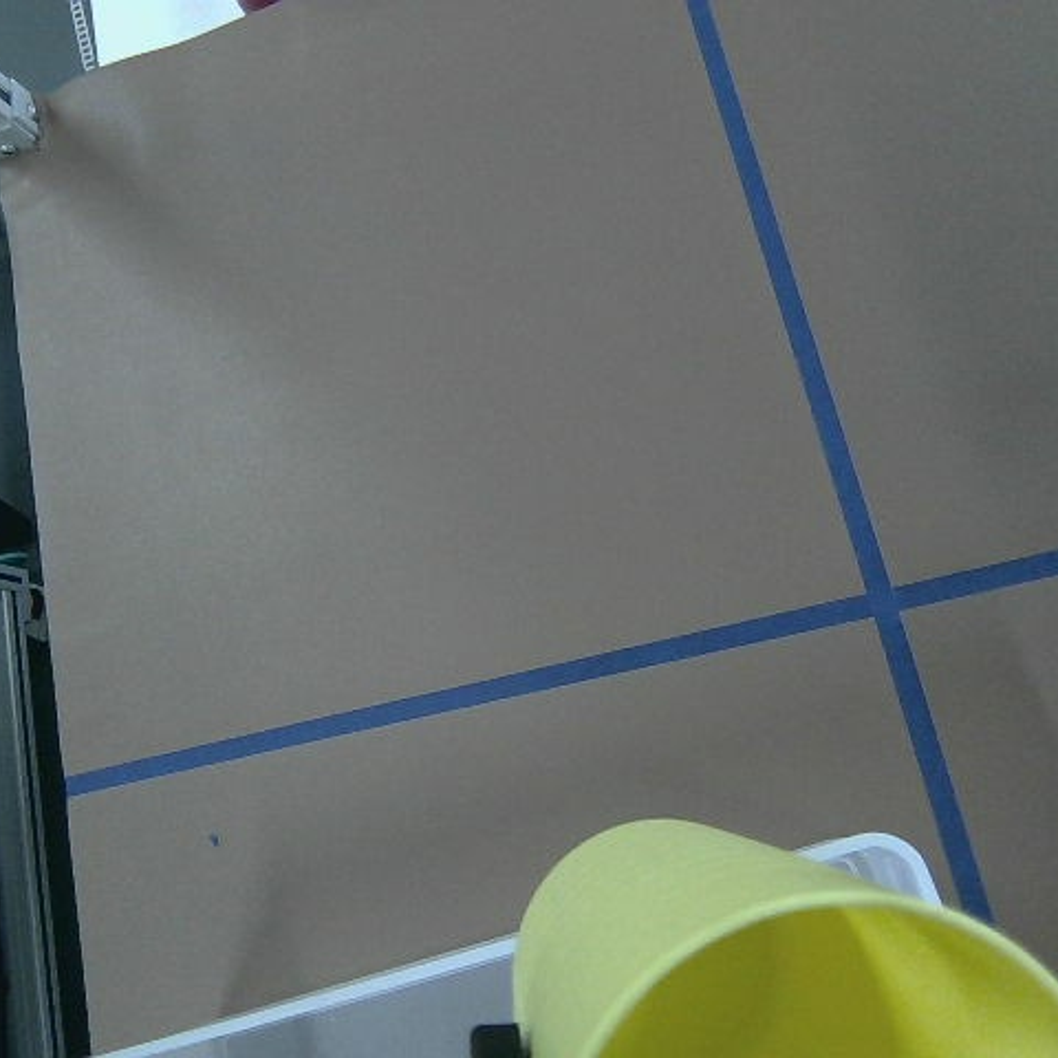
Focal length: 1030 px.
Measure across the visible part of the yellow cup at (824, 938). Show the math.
Physical size: about 8.4 cm
Endpoints: (519, 938), (1008, 938)
Apparent size = 1008 - 519 = 489 px
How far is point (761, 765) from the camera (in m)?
0.42
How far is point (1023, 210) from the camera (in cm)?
43.7
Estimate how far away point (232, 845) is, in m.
0.48
